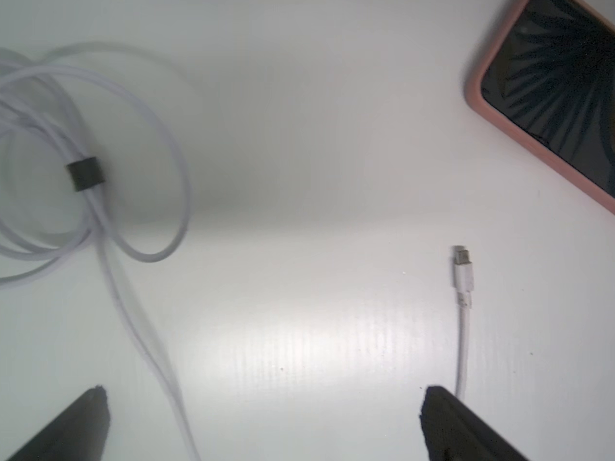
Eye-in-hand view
- Which gripper-frame move puts the fingers right at the phone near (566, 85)? (Unit: mm)
= 172 right, 66 up, 133 forward
